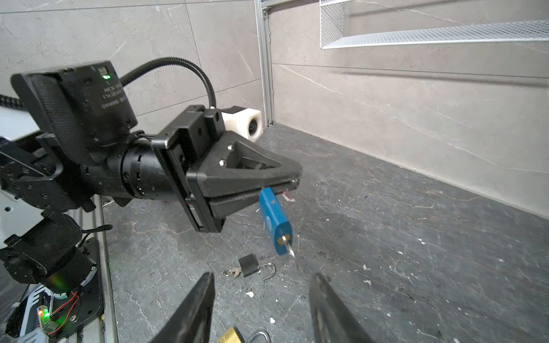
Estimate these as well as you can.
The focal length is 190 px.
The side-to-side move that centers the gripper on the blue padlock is 1 cm to the right.
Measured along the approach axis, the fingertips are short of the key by 4 cm.
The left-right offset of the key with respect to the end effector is 2 cm to the right.
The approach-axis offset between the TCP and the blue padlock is 4 cm.
